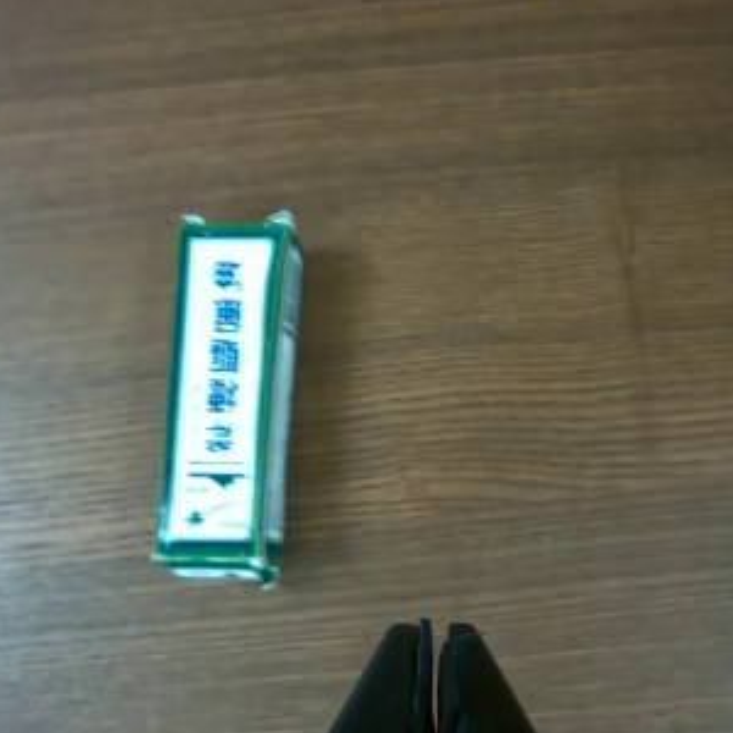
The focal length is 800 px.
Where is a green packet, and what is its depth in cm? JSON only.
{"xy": [240, 257], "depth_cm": 21.9}
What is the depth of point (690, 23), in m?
0.27
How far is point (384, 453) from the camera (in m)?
0.23
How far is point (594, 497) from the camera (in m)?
0.23
